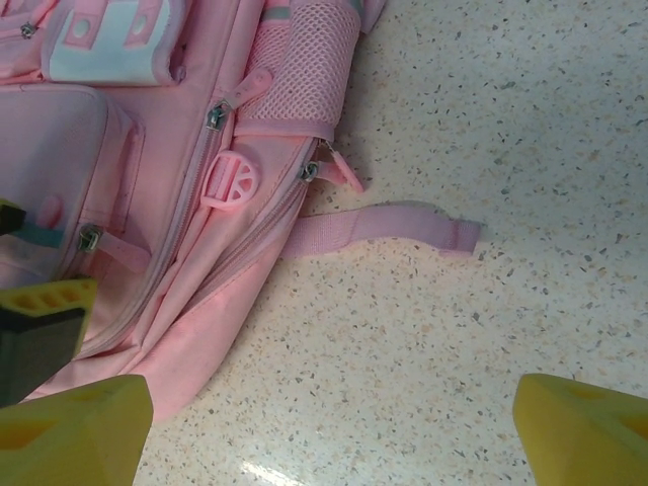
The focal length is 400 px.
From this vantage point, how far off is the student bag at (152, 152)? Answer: Its depth is about 23.9 centimeters.
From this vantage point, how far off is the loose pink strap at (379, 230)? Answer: Its depth is about 23.6 centimeters.
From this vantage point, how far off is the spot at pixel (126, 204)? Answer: Its depth is about 23.4 centimeters.
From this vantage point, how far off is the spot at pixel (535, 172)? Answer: Its depth is about 20.5 centimeters.
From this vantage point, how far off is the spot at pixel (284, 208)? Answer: Its depth is about 21.8 centimeters.
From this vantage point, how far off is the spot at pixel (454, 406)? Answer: Its depth is about 20.1 centimeters.
